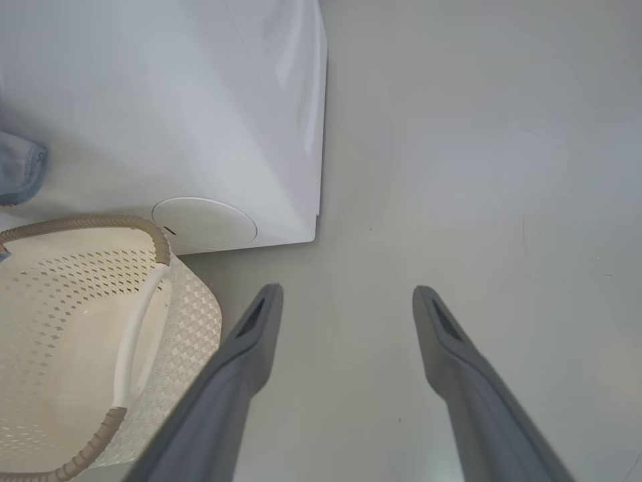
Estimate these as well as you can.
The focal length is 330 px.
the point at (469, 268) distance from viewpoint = 35 centimeters
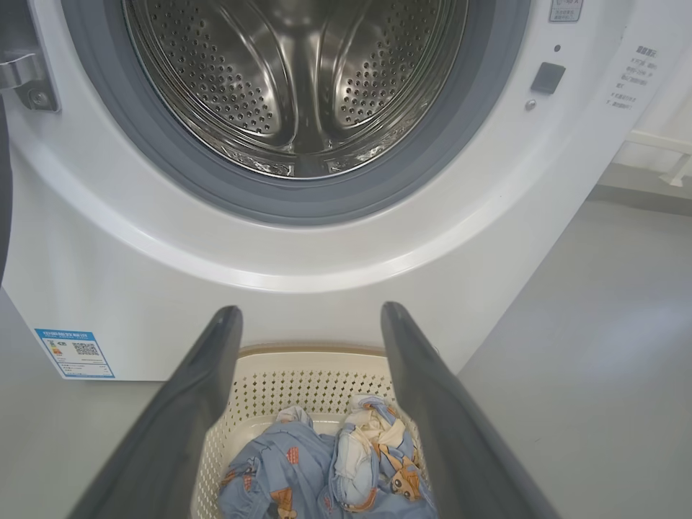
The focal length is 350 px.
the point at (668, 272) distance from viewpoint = 105 centimeters
